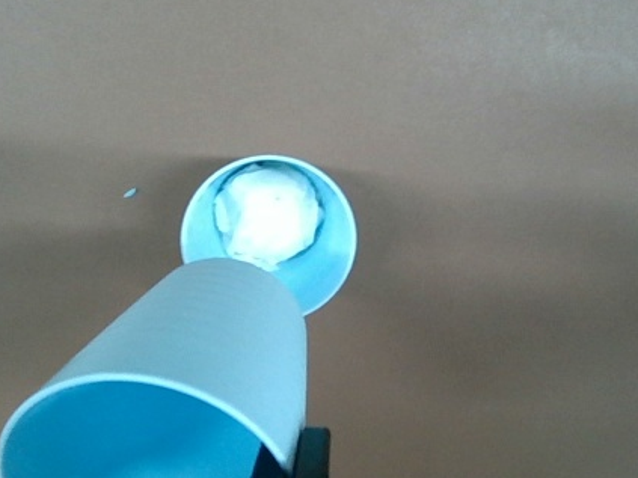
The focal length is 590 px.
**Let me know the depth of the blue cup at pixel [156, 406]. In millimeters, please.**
Approximately 178 mm.

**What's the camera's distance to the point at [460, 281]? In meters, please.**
That's 0.362 m.

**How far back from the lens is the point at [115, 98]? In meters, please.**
It's 0.316 m away.

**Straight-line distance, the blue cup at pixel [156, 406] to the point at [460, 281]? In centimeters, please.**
~23.2 cm

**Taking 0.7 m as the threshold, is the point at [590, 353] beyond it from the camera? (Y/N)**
N

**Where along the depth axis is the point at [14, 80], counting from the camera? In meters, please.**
Somewhere near 0.309 m.

